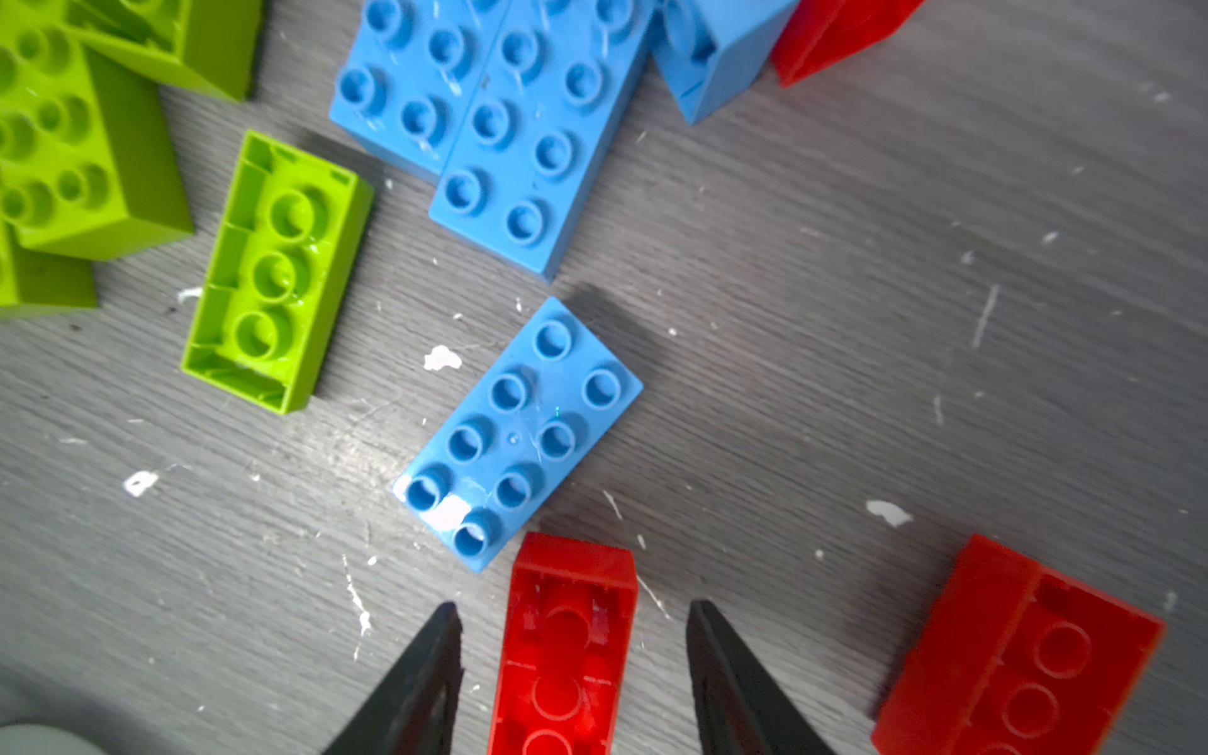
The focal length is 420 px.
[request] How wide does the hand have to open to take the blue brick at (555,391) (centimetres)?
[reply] 3.1 centimetres
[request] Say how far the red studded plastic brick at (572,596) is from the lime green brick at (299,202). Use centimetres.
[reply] I'd say 12.3 centimetres.
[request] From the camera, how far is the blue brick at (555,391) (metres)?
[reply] The camera is 0.105 metres from the blue brick at (555,391).
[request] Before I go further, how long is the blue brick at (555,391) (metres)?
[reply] I make the blue brick at (555,391) about 0.061 metres.
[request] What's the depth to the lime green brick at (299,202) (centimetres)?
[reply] Its depth is about 11.6 centimetres.
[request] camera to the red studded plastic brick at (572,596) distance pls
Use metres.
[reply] 0.109 metres from the camera.
